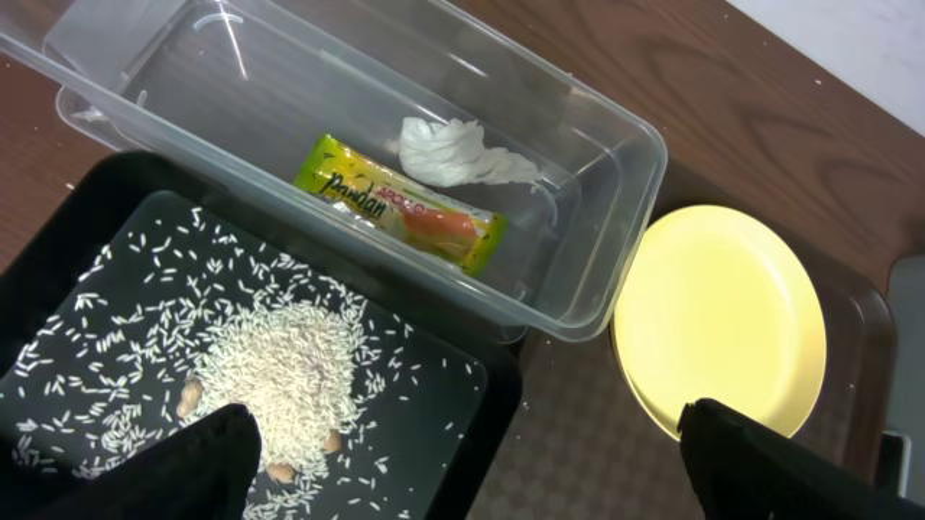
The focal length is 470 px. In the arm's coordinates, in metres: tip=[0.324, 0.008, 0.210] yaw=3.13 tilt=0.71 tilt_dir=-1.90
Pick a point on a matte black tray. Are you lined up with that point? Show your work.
Matte black tray: pixel (113, 208)
Going straight down, the gripper lands at: (376, 381)
Offset right in the image ≈ -0.158 m
Offset up in the image ≈ 0.098 m
Image right, in the arm's axes = (cos(yaw), sin(yaw)) = (cos(3.13), sin(3.13)) = (-1.000, 0.012)
Image up, in the arm's axes = (-sin(yaw), cos(yaw)) = (-0.012, -1.000)
Move = offset right · image right + offset up · image up = -0.158 · (-1.000, 0.012) + 0.098 · (-0.012, -1.000) = (0.157, -0.100) m
New position = tip + move = (0.324, 0.008) + (0.157, -0.100) = (0.481, -0.092) m
Distance to move = √(0.157² + (-0.100)²) = 0.186 m
Lined up (within 0.02 m)? 0.186 ≥ 0.02, so no
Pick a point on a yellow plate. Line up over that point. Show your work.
Yellow plate: pixel (717, 315)
Going straight down, the gripper lands at: (376, 381)
Offset right in the image ≈ 0.260 m
Offset up in the image ≈ 0.050 m
Image right, in the arm's axes = (cos(yaw), sin(yaw)) = (cos(3.13), sin(3.13)) = (-1.000, 0.012)
Image up, in the arm's axes = (-sin(yaw), cos(yaw)) = (-0.012, -1.000)
Move = offset right · image right + offset up · image up = 0.260 · (-1.000, 0.012) + 0.050 · (-0.012, -1.000) = (-0.261, -0.047) m
New position = tip + move = (0.324, 0.008) + (-0.261, -0.047) = (0.063, -0.039) m
Distance to move = √((-0.261)² + (-0.047)²) = 0.265 m
Lined up to begin with (within 0.02 m)? 0.265 ≥ 0.02, so no
